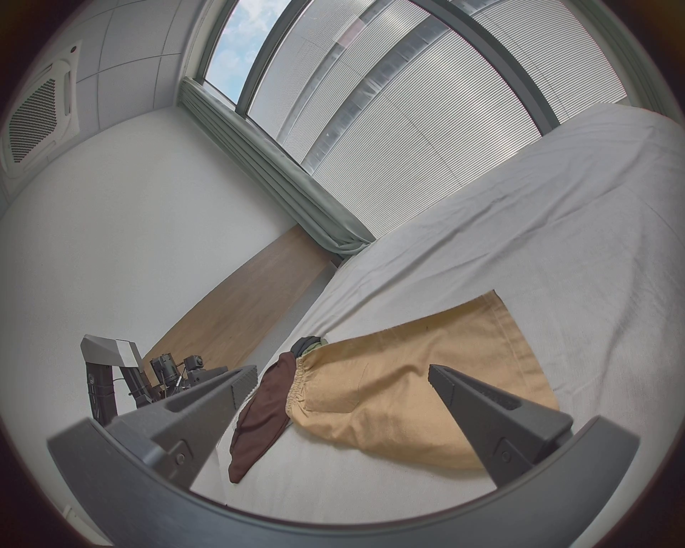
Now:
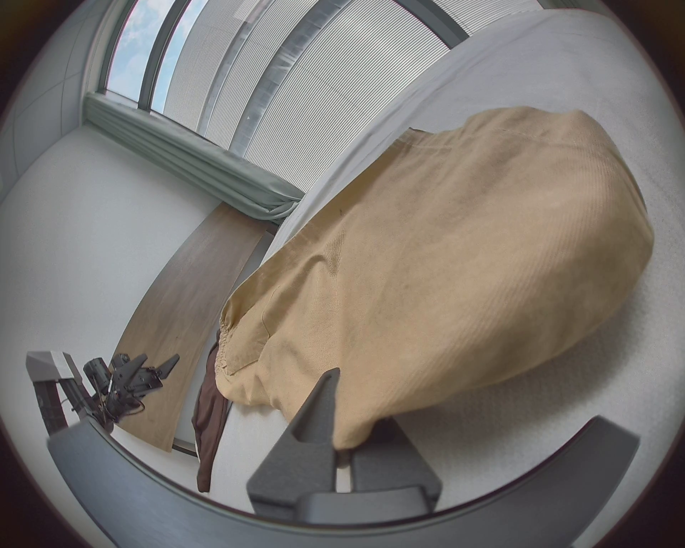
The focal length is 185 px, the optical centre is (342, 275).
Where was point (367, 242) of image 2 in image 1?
hidden
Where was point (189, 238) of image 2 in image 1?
[262, 251]
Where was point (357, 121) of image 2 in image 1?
[438, 186]
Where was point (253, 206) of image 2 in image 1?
[325, 237]
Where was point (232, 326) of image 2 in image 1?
[310, 369]
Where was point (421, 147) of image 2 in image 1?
[498, 316]
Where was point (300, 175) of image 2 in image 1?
[374, 220]
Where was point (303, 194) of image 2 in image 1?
[373, 239]
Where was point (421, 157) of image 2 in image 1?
[494, 332]
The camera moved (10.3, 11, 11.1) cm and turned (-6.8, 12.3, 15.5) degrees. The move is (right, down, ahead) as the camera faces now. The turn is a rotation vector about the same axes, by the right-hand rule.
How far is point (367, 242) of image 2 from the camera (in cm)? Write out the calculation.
In image 1: hidden, so can't triangulate
Depth by eye ≈ 15.2 cm
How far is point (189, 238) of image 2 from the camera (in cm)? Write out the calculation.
In image 1: (262, 251)
Lens distortion: too large to triangulate
Depth by eye ≈ 88.4 cm
